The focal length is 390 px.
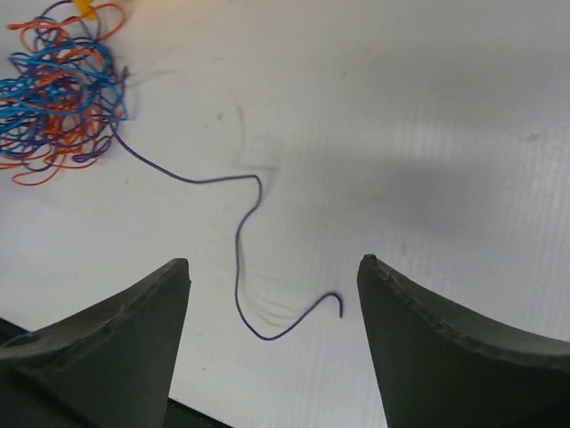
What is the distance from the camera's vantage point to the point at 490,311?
8.04 inches

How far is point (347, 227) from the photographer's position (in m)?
0.230

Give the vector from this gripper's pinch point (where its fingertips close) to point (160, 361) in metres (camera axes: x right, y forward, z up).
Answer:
(-0.029, -0.040, -0.026)

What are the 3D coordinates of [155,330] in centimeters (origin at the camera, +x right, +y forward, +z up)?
(-3.7, 10.5, -3.2)

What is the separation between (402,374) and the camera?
0.099 metres

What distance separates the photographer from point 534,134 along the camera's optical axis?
0.600ft

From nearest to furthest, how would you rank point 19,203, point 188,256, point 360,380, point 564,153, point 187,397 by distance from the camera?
point 564,153 → point 360,380 → point 188,256 → point 187,397 → point 19,203

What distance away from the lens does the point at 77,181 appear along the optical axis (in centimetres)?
32.3

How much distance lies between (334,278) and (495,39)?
15.1 cm

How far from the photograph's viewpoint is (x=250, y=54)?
0.777 ft

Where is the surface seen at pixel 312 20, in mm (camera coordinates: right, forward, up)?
(15, 217, 110)

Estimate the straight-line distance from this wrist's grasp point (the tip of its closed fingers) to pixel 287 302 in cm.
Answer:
11.5

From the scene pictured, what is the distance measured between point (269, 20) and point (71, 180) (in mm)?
220

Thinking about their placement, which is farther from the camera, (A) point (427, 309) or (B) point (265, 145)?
(B) point (265, 145)

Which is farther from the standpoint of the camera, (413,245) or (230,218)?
(230,218)

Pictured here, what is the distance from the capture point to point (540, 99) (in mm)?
180

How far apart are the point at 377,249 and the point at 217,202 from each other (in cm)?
11.2

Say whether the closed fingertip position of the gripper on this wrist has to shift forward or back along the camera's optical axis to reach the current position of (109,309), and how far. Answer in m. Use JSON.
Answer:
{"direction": "back", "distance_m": 0.059}

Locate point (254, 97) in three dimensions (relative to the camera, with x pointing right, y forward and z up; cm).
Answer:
(-2.0, 24.1, 7.4)

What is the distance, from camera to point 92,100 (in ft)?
0.875

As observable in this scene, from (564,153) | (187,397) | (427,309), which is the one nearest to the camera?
(427,309)

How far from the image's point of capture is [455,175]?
20.0 cm

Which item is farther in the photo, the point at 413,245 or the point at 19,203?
the point at 19,203

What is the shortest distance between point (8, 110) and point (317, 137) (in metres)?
0.207

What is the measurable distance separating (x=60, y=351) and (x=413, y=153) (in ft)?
0.616

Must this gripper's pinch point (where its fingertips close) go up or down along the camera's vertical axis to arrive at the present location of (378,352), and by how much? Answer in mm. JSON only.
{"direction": "down", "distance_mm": 27}

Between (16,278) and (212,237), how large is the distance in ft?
0.859
